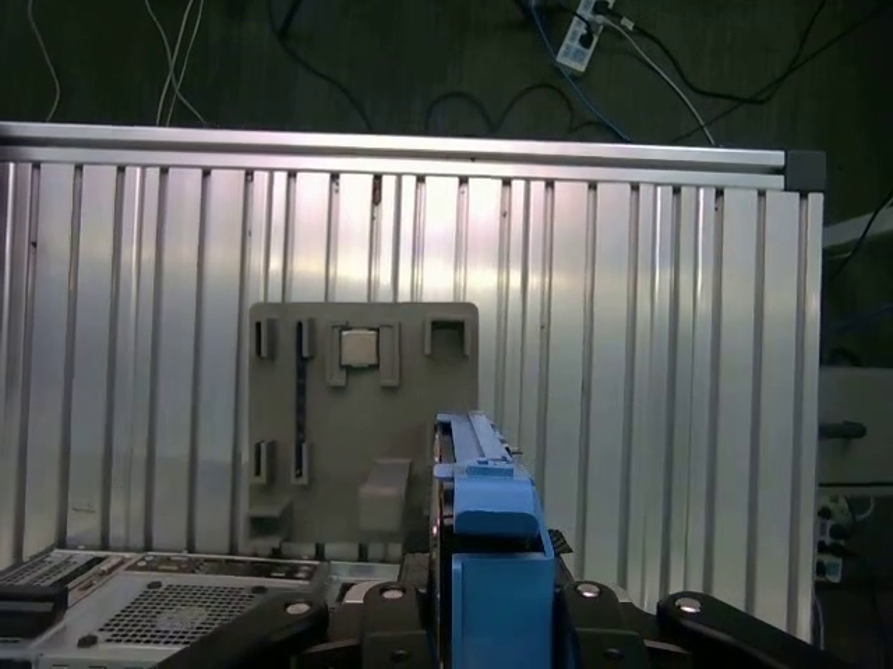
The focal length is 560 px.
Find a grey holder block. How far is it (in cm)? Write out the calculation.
Location: (364, 418)
Edge pixels: (359, 558), (365, 302)
Span in the image = sqrt((365 - 359)^2 + (558 - 302)^2) = 256 px
Actual span: about 23.5 cm
Distance from the camera = focal length * actual span / span in the image = 560 * 23.5 / 256 = 51.4 cm
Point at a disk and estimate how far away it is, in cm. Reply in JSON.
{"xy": [482, 524], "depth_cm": 11.7}
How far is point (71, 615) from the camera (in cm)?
37.9
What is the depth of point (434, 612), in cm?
11.7
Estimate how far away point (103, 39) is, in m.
1.371
